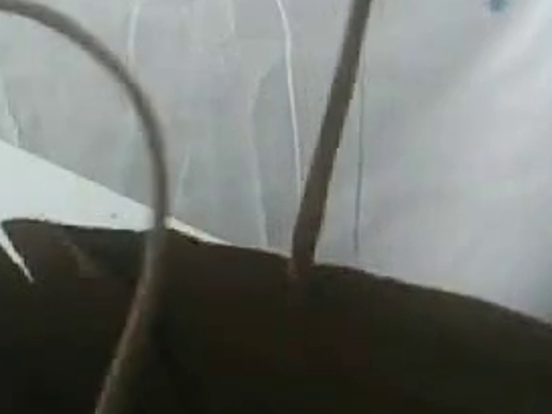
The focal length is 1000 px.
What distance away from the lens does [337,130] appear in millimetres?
595

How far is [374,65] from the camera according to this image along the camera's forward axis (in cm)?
54.8

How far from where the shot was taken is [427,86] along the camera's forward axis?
537 mm

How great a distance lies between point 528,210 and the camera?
21.72 inches

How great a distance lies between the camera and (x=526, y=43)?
0.488 meters

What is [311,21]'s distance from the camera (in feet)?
1.812

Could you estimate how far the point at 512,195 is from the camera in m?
0.552
